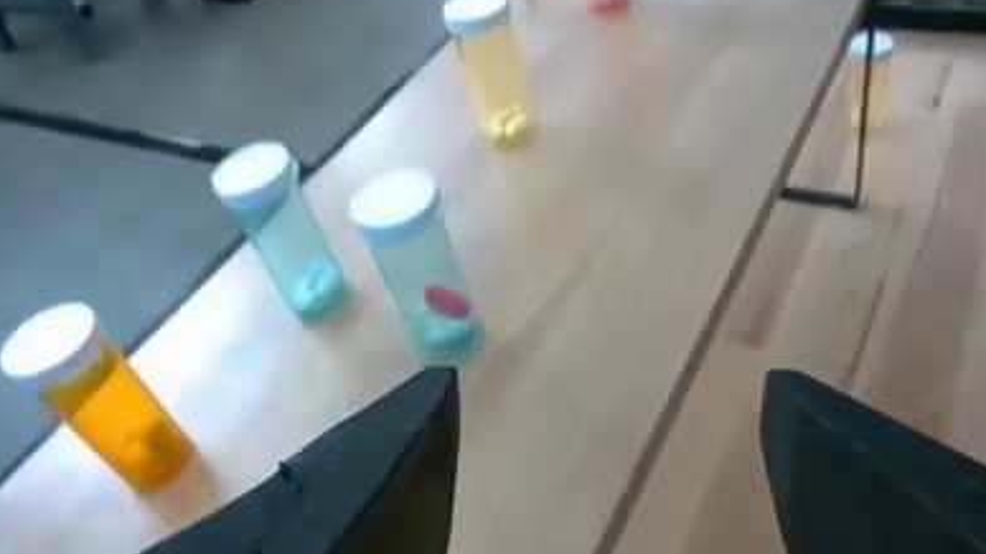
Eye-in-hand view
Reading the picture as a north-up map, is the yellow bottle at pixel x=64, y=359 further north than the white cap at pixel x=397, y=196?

no

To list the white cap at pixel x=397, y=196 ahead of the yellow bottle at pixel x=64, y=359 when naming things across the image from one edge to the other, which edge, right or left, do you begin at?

right

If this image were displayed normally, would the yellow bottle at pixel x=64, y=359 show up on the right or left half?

left

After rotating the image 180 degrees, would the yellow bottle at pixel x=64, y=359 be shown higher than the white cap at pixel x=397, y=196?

yes

